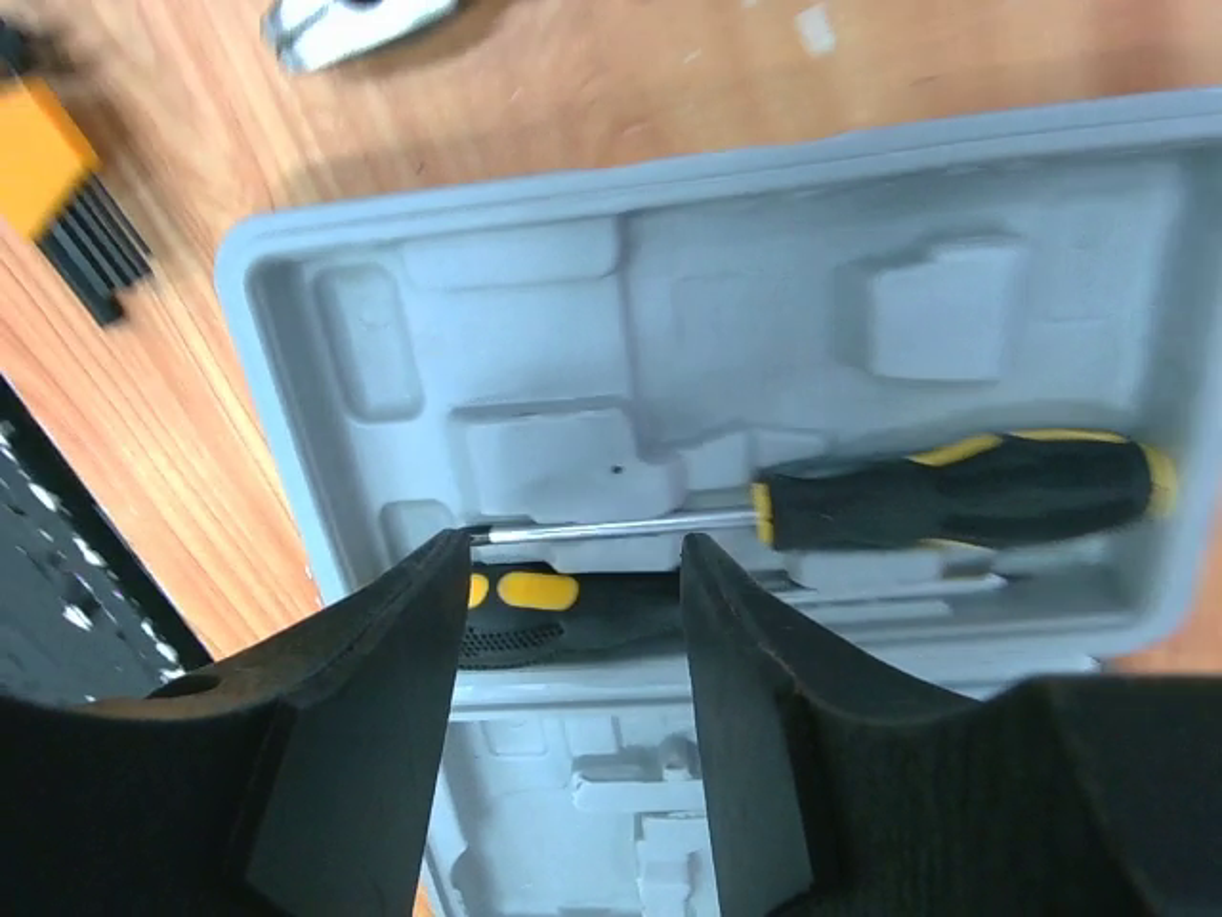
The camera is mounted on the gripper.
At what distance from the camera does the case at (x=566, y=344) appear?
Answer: 6.5 in.
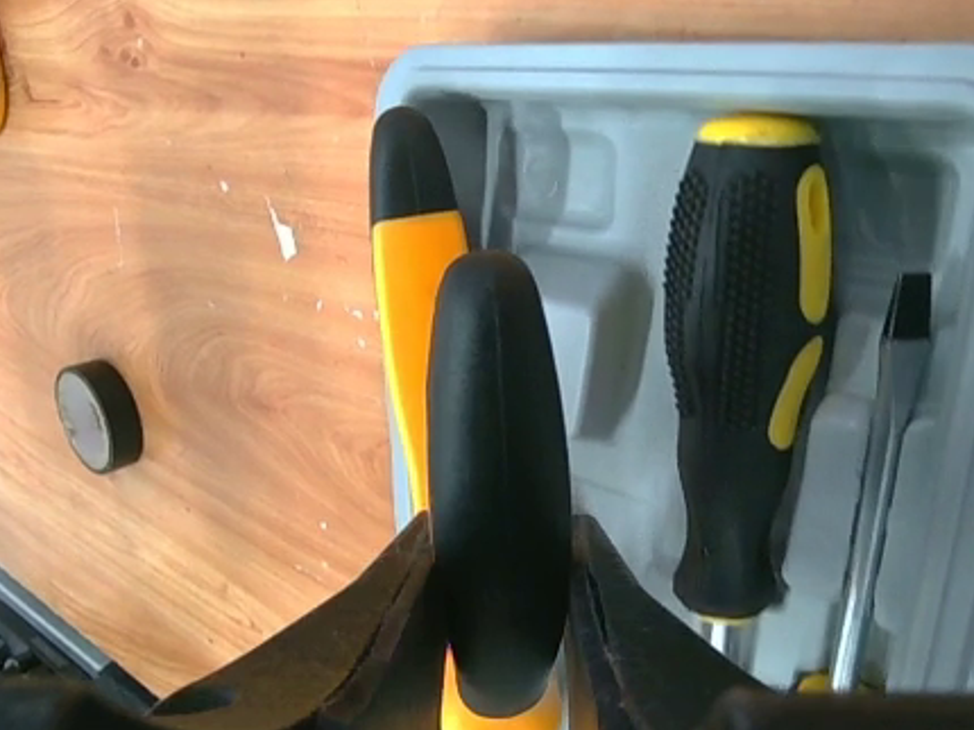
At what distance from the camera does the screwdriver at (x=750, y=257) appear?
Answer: 5.0 in.
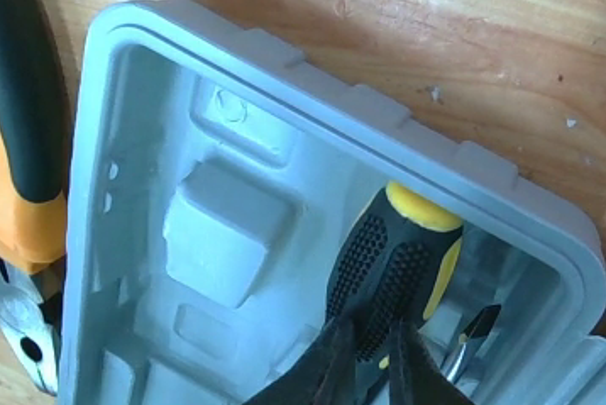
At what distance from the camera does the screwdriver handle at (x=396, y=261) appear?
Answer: 5.5 in.
